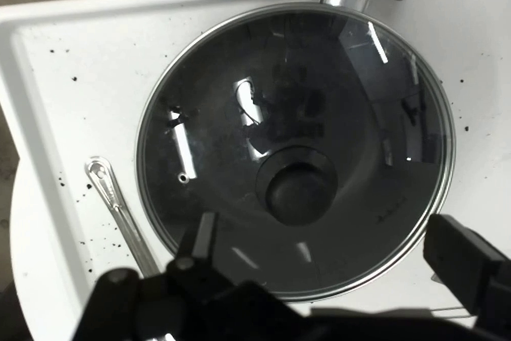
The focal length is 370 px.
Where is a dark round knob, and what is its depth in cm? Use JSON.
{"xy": [301, 191], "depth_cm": 23.8}
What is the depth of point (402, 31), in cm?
35.9
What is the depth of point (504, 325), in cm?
8.6
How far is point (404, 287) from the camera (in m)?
0.474
